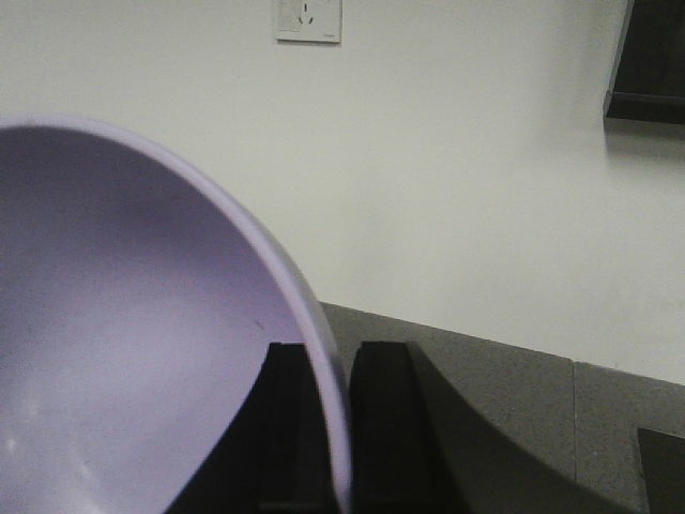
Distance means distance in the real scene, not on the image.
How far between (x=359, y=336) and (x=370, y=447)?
634mm

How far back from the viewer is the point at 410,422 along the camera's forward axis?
0.087m

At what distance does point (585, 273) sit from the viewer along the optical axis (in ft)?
2.073

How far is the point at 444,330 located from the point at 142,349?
60.6 cm

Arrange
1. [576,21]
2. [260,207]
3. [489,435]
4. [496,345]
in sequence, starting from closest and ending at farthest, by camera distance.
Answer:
[489,435], [576,21], [496,345], [260,207]

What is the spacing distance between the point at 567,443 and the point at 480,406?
3.70 inches

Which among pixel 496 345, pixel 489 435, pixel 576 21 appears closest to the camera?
pixel 489 435

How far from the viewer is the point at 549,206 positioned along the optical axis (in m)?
0.620

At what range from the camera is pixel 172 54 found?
0.740 metres

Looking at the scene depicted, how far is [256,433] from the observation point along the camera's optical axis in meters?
0.084

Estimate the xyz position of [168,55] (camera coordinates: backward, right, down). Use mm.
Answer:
(-743, -242, -256)

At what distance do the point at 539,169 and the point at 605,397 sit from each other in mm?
270

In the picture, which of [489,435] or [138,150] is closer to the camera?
[489,435]

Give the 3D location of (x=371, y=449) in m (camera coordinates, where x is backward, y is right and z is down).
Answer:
(-0.081, 0.004, 0.032)

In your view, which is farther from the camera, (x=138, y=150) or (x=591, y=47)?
(x=591, y=47)

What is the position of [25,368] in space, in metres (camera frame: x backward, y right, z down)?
(-0.157, -0.093, 0.038)

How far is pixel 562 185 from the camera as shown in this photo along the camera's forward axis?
60.8 cm

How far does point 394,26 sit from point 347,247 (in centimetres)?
29.1

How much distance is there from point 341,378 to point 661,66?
0.521 meters

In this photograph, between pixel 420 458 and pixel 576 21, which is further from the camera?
pixel 576 21

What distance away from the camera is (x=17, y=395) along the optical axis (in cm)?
15.7

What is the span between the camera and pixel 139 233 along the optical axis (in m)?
0.145

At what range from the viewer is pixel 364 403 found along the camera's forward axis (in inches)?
3.61
